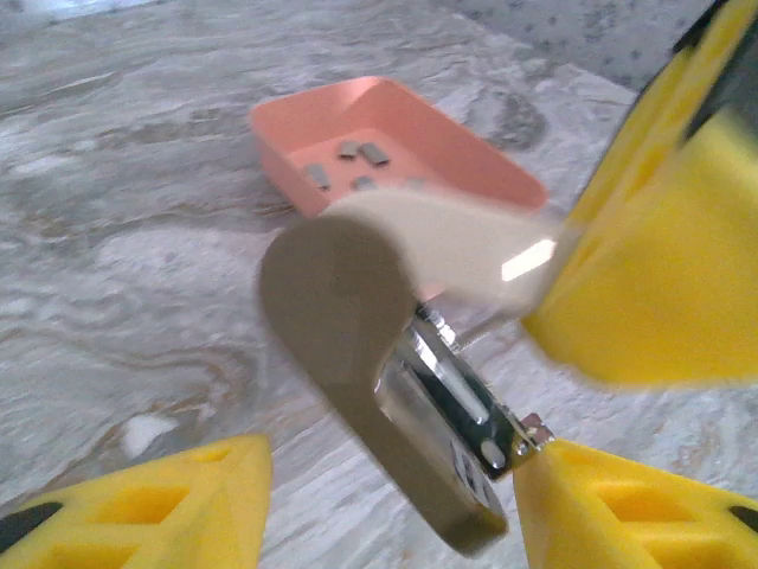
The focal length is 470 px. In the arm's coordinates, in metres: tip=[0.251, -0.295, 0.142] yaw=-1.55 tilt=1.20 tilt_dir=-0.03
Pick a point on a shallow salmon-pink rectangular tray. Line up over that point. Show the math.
Shallow salmon-pink rectangular tray: pixel (301, 129)
Where the gripper would land: (391, 460)
Offset right in the picture: about -0.055 m
Offset up in the picture: about 0.287 m
Picture right, in the arm's axes = (cos(yaw), sin(yaw)) = (cos(-1.55), sin(-1.55)) = (0.021, -1.000)
Picture up, in the arm's axes = (-sin(yaw), cos(yaw)) = (1.000, 0.021)
Move = offset right * picture right + offset up * picture up = -0.055 * (0.021, -1.000) + 0.287 * (1.000, 0.021) = (0.286, 0.061) m
Goal = tip + move = (0.251, -0.295) + (0.286, 0.061) = (0.537, -0.234) m
Distance to move = sqrt(0.286^2 + 0.061^2) = 0.292 m
Lined up to begin with (within 0.02 m)? 0.292 >= 0.02, so no
